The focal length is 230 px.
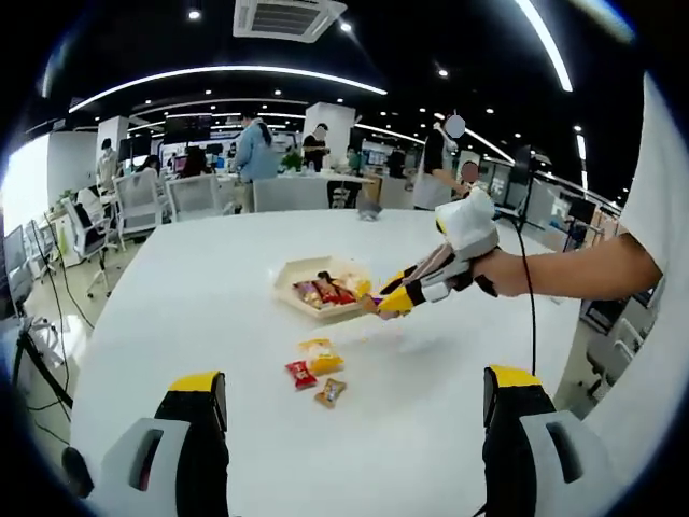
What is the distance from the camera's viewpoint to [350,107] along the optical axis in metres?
4.978

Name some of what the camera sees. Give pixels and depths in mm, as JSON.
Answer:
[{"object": "cream container", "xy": [282, 282], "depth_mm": 465}]

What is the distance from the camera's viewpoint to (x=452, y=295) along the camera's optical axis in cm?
53.0

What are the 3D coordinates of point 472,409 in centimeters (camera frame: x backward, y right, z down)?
(-24.5, 17.4, 20.5)

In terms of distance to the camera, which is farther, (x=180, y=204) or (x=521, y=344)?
(x=180, y=204)

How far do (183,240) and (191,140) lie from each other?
2213 millimetres

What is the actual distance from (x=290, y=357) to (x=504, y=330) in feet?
1.464

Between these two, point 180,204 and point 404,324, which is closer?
point 404,324

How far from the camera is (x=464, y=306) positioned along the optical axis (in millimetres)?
491

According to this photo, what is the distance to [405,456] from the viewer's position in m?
0.190

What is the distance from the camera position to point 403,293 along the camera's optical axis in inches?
11.37

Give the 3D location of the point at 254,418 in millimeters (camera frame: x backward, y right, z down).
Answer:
(-214, -116, 184)

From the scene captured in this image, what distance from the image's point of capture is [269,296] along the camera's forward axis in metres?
0.444

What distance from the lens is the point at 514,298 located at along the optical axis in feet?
1.776

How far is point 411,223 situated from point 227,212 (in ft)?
4.947

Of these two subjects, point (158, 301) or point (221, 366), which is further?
point (158, 301)

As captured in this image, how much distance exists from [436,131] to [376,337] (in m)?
1.562

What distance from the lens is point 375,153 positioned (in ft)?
18.201
